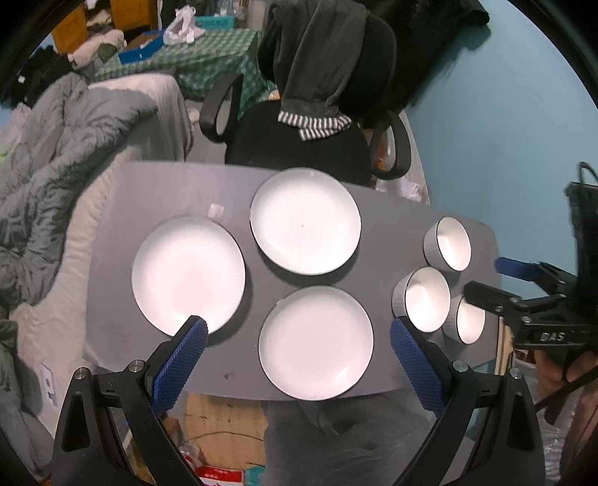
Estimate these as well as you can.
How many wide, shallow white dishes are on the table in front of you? Three wide dishes.
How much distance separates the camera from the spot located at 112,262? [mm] Roughly 285 millimetres.
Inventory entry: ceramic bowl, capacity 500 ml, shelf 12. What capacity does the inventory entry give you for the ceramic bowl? The entry gives a capacity of 500 ml.
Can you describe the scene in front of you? I'm looking down at a grey table set with white dishes, some wide and shallow and others small and deep. A black office chair with a dark garment over it stands at the far side, next to a pale blue wall. On the left is a bed with a rumpled grey cover, and a green checked cloth covers a surface further back.
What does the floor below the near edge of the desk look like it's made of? It looks like light brown wood or a wood-effect laminate.
